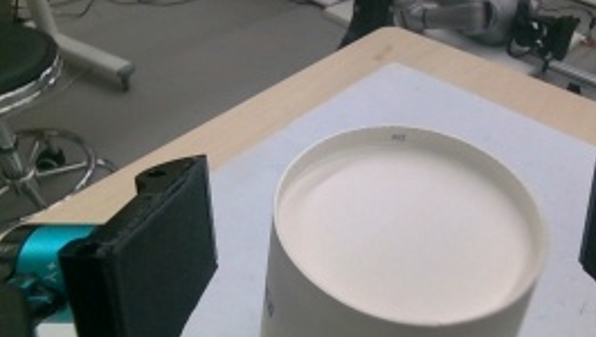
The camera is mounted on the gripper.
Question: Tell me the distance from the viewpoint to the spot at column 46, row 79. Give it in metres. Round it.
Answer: ~0.93 metres

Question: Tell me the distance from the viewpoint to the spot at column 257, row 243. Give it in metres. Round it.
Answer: ~0.33 metres

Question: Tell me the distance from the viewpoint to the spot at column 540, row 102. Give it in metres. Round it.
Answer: ~0.49 metres

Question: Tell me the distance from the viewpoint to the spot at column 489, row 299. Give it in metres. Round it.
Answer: ~0.08 metres

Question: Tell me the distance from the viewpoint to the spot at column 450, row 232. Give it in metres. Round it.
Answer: ~0.09 metres

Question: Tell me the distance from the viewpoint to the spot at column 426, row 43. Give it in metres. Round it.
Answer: ~0.59 metres

